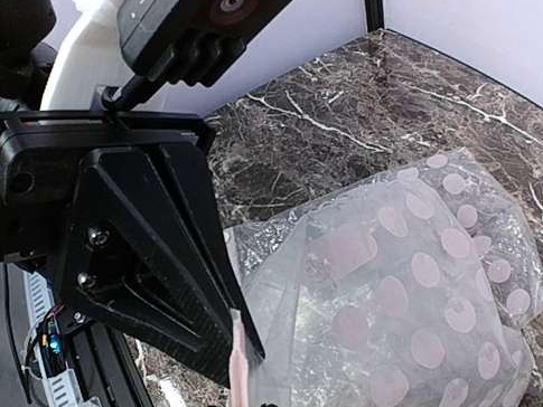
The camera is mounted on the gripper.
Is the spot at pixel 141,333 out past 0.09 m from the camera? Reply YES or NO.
YES
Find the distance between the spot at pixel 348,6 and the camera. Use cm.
73.9 cm
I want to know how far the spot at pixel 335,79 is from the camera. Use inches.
25.8 in
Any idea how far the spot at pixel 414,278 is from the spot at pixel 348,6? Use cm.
64.5 cm
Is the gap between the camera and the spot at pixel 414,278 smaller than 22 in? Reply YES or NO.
YES
